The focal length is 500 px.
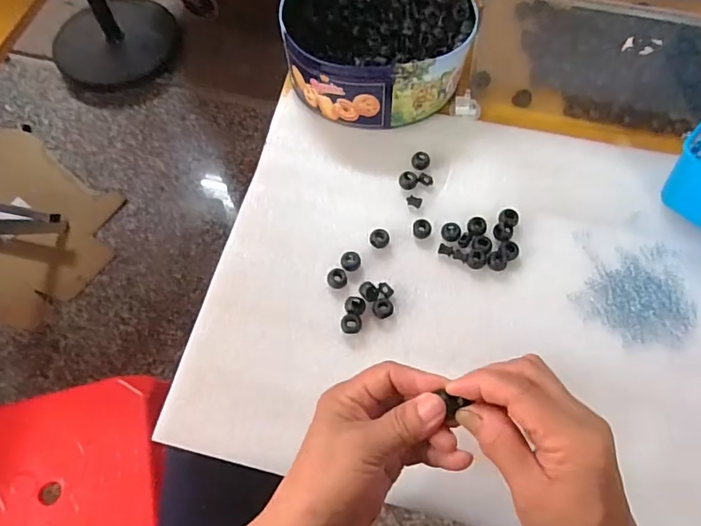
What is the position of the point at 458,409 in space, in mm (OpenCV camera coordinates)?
(63, 85, 291)

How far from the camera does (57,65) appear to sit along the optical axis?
1.259m

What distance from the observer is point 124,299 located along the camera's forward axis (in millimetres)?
1015

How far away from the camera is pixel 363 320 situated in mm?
430

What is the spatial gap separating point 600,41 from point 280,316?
1.474ft

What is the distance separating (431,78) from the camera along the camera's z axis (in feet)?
1.577

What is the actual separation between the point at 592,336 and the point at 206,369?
0.323 metres

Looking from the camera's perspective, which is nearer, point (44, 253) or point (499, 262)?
point (499, 262)

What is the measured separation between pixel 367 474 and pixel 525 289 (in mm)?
236

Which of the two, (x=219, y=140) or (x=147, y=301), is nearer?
(x=147, y=301)

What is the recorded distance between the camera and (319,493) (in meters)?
0.277

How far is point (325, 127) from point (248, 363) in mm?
257

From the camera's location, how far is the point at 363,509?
0.947 feet

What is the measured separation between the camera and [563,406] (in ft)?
0.865

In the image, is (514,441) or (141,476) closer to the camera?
(514,441)

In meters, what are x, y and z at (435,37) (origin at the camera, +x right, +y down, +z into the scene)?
(0.088, -0.234, 0.519)

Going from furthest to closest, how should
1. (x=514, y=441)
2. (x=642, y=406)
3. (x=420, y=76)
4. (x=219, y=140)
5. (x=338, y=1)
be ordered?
(x=219, y=140), (x=338, y=1), (x=420, y=76), (x=642, y=406), (x=514, y=441)

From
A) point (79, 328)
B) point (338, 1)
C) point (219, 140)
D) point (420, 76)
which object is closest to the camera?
point (420, 76)

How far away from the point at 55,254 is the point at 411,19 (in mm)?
886

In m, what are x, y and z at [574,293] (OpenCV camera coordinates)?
(0.196, 0.027, 0.438)

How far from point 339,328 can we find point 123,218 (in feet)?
2.724

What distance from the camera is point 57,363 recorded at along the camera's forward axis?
0.950 metres

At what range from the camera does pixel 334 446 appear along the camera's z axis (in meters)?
0.288
